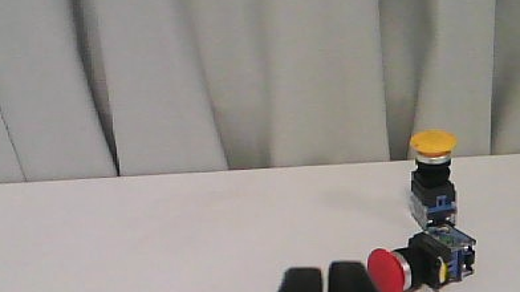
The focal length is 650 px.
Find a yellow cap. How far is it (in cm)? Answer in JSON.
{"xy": [433, 142], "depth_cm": 53.6}
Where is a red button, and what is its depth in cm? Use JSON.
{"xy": [385, 268], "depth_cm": 45.8}
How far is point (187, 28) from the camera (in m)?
0.628
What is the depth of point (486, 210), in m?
0.584
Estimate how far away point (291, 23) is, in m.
0.621
